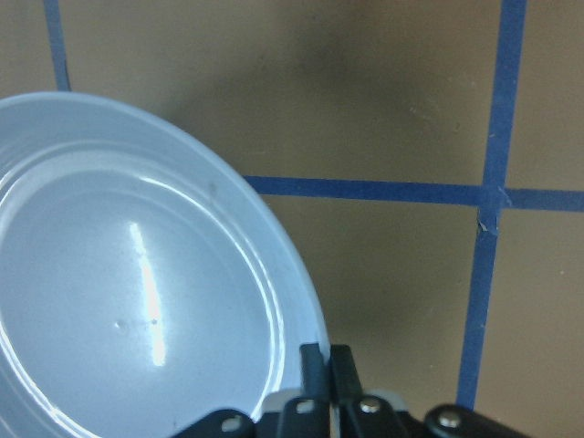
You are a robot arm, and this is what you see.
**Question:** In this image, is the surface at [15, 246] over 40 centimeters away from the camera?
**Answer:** no

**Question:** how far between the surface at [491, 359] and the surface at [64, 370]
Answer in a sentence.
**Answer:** Between the surface at [491, 359] and the surface at [64, 370], the distance is 21.3 centimeters.

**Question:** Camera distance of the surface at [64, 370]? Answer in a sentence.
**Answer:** Relative to the camera, the surface at [64, 370] sits at a depth of 19.6 centimeters.

